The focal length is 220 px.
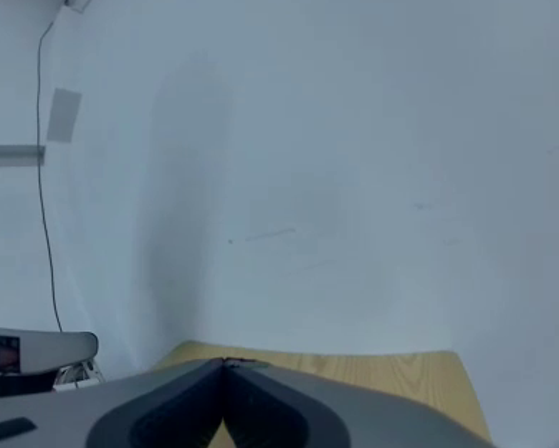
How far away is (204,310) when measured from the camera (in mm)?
441

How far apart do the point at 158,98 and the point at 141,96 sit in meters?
0.068

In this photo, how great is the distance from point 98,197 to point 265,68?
591 millimetres

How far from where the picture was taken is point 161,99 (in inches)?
16.31

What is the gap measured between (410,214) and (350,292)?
149mm

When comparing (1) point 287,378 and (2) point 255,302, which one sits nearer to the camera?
(1) point 287,378

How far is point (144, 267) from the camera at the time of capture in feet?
1.600

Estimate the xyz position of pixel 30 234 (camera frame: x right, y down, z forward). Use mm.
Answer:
(-788, 4, 410)

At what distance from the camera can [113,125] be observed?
47.0cm

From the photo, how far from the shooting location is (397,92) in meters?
0.295

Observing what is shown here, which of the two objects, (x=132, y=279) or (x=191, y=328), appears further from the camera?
(x=132, y=279)

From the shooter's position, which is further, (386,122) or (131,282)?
(131,282)

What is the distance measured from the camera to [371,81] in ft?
0.996

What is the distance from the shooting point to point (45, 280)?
1.397 feet

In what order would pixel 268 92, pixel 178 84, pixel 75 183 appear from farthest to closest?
pixel 75 183, pixel 178 84, pixel 268 92

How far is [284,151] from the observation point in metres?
0.355

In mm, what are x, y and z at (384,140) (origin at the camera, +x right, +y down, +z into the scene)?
(156, -123, 311)

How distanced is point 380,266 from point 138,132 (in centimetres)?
58.5

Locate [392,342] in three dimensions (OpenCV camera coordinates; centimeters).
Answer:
(20.1, 19.1, 33.0)

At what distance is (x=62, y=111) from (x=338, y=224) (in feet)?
3.017

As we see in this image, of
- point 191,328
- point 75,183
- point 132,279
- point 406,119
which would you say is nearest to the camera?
point 406,119

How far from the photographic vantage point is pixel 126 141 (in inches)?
18.05

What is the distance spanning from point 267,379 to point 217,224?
357mm
